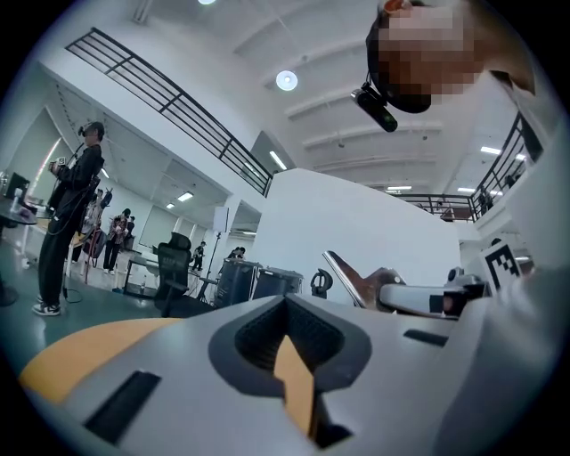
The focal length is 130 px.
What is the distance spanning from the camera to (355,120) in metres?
3.712

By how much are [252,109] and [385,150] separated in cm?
526.1

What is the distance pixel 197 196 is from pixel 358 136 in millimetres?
6029

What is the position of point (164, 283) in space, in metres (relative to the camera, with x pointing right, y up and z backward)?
(-1.170, -0.541, -0.998)

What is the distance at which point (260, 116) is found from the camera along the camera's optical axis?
3.284 metres

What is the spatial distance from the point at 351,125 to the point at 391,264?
4.996m

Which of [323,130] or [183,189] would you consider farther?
[323,130]

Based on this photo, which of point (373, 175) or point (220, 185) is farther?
point (373, 175)

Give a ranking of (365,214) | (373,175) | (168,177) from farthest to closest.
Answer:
(373,175), (168,177), (365,214)

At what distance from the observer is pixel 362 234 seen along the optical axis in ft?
6.525

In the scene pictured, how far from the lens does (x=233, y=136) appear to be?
2.612 metres

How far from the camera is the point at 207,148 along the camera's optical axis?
2.198m

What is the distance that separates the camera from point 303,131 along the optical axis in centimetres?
464.5

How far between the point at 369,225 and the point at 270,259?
1.929 m

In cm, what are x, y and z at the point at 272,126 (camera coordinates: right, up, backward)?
(-36.4, 332.2, -372.8)

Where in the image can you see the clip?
[354, 280]

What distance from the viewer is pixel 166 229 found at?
463.5cm

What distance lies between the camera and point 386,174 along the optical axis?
5.279 meters
